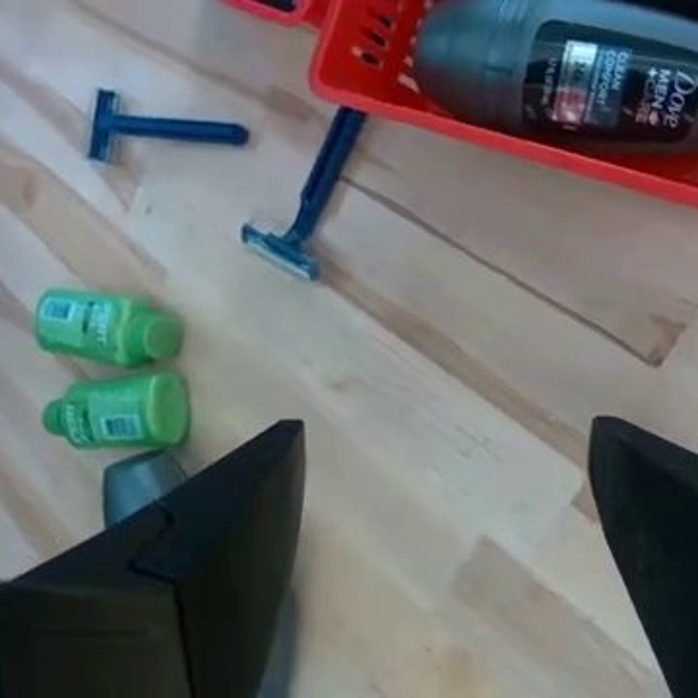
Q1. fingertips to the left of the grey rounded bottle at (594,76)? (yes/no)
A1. Yes.

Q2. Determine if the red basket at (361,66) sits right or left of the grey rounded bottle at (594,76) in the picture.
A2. Left.

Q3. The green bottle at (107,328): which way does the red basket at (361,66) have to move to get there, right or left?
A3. Left.

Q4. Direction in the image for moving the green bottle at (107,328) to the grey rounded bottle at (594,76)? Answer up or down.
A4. Up.

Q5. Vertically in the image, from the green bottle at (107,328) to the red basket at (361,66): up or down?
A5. Up.

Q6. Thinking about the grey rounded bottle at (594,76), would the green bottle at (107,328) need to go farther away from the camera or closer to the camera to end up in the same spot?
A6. Closer.

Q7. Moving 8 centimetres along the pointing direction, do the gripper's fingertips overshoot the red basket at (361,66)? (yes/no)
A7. No.

